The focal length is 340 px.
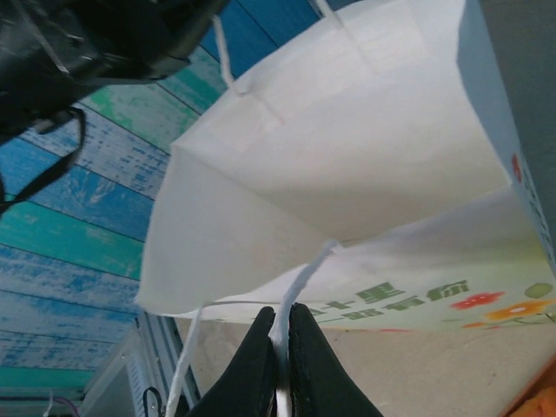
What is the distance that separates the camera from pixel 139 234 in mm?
596

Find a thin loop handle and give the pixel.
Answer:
(300,281)

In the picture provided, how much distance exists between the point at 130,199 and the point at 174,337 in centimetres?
25.0

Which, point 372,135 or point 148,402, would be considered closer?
point 372,135

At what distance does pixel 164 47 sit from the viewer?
0.431 feet

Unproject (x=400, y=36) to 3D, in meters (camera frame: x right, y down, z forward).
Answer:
(0.072, -0.101, 0.200)

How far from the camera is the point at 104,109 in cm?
46.9

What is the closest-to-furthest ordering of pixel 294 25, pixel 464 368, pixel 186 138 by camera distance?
pixel 186 138 < pixel 464 368 < pixel 294 25

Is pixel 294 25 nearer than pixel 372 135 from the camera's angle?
No

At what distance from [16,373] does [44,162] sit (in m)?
0.424

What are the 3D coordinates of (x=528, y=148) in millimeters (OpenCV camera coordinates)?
(255, -59, 342)

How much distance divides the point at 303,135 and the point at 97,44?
0.189 m

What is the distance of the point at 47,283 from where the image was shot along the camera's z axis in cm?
55.8

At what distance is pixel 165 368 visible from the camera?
0.574 metres

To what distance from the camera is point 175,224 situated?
0.239 metres

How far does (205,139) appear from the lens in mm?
261

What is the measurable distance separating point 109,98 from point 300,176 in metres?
0.317

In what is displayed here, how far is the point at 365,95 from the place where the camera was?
249 mm
